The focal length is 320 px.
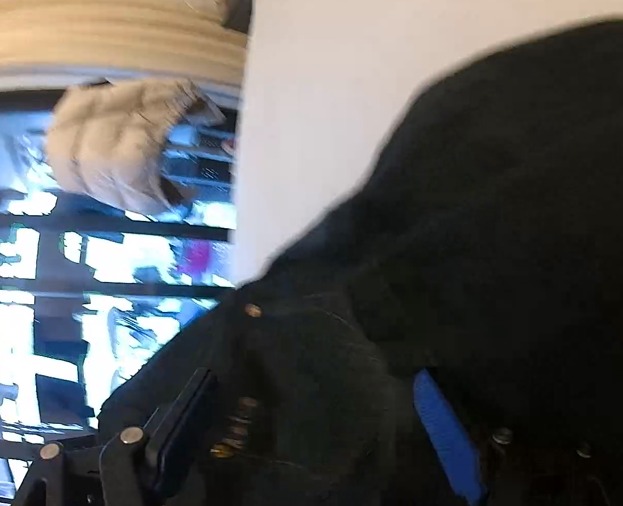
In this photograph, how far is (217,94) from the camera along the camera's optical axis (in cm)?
142.7

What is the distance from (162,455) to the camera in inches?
2.67

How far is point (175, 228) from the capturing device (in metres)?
1.398

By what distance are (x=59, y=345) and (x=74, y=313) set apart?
317 mm

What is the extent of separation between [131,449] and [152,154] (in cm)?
108.4

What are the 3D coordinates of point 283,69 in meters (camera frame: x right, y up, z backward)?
(-0.031, 0.212, -0.320)

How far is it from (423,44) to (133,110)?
3.583 ft

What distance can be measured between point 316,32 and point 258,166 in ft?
0.524

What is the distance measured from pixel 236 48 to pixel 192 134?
0.626 meters

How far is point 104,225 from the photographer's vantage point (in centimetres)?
125.8

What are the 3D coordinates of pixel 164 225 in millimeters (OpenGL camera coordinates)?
(-691, 140, -1380)

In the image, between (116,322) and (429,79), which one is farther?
(116,322)

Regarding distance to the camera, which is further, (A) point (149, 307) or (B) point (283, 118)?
(A) point (149, 307)

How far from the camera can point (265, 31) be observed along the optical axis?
0.415 meters

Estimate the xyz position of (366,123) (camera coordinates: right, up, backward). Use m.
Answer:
(0.035, 0.083, -0.189)

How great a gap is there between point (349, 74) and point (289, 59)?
140 mm

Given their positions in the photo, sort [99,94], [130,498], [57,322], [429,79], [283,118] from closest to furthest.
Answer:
1. [130,498]
2. [429,79]
3. [283,118]
4. [99,94]
5. [57,322]

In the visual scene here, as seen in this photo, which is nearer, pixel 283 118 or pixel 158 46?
pixel 283 118

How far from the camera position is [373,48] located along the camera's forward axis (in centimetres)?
19.1

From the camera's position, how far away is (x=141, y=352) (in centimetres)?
229.4

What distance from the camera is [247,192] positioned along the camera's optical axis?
13.89 inches

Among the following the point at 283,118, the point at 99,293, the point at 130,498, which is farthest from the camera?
the point at 99,293

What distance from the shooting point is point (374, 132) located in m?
0.181
